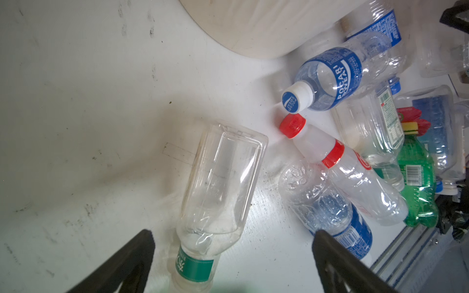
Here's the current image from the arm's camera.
Prompt: Is 'go right' good advice for getting the gripper to the labelled bottle @ (375, 197), judging by the camera view?
Response: Yes

Prompt: Which of the labelled bottle @ (375, 197) or the Pocari Sweat bottle @ (346, 68) has the larger y coordinate if y increases downward in the image?
Response: The labelled bottle

Prompt: Suppose another picture is butted against this photo's left edge. Is the Pocari Sweat bottle @ (346, 68) nearer that shared border than the opposite edge?
Response: No

Prompt: Which wording, farther from or closer to, turns 'the green bottle @ (414, 158) is ___ the lens than the Pocari Sweat bottle @ (346, 68)' into an incorrect statement?
Response: Closer to

Prompt: If fog creeps into the image from the bottom edge, which of the green bottle @ (414, 158) or the Pocari Sweat bottle @ (346, 68) is swallowed first?
Response: The green bottle

